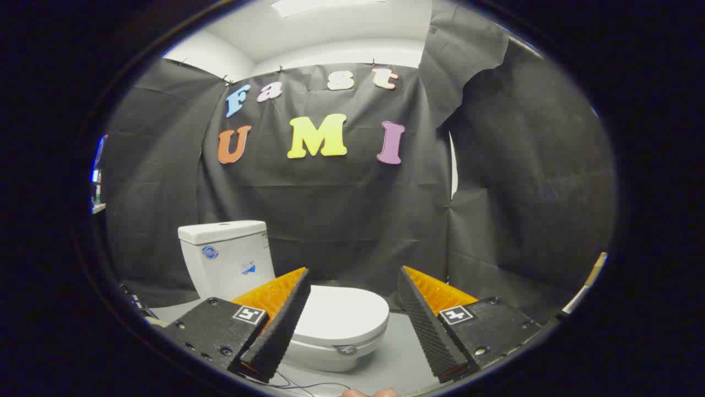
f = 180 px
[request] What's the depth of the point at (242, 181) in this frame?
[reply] About 108.9 centimeters.
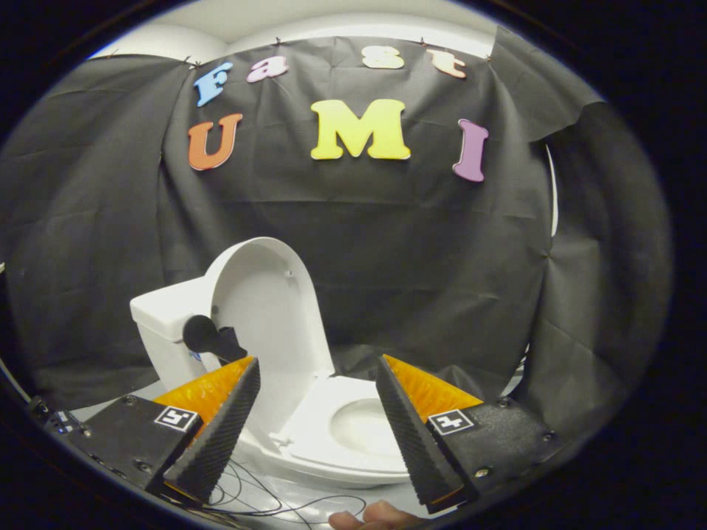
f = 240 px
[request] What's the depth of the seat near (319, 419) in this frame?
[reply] About 41.4 centimeters.
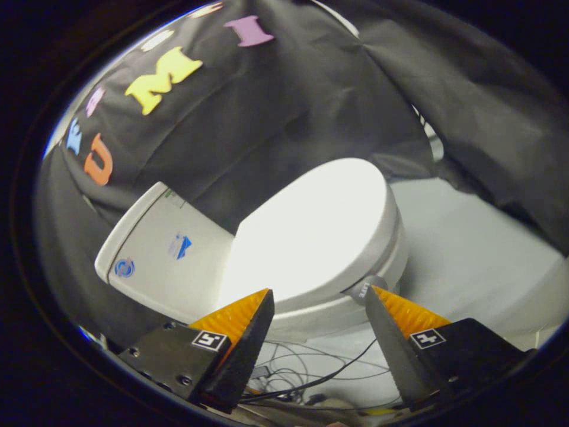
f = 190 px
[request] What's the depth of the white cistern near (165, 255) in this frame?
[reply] About 41.1 centimeters.
